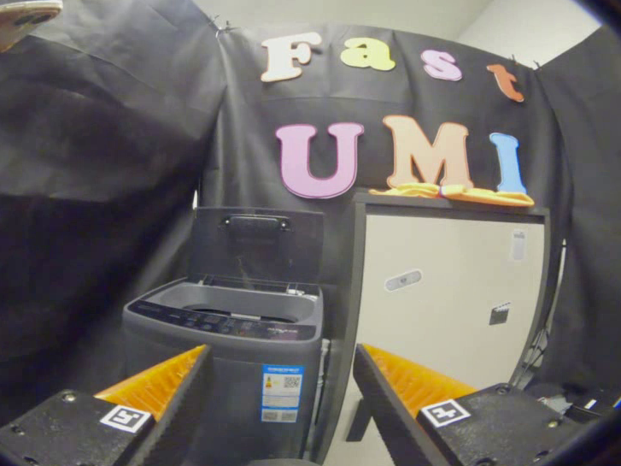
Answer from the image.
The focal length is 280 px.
depth to pixel <99, 67>: 0.356 m
white cabinet pixel: <451, 301>
the grey top-loading washing machine at <224, 353> observed depth: 0.375 m
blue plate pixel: Can't see any blue plate
